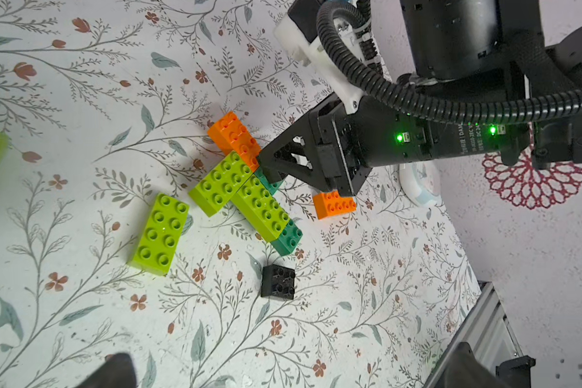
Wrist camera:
**Question:** Tool tip moves 0.1 m along its heading. Still short of the floral table cover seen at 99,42 afterwards?
**Answer:** yep

**Question:** Which way and how far, horizontally and vertically, to line the fingers up with the floral table cover? (Unit: m)
**Answer:** left: 0.198 m, then up: 0.059 m

**Question:** Robot, how far forward along the gripper's pointing direction is the oblong lime green studded brick seen at 154,252 from your fingertips? (Unit: m)
**Answer:** ~0.165 m

**Question:** Could you tell me how far to the left or right the oblong lime green studded brick seen at 154,252 is from the fingers? (Unit: m)
**Answer:** left: 0.121 m

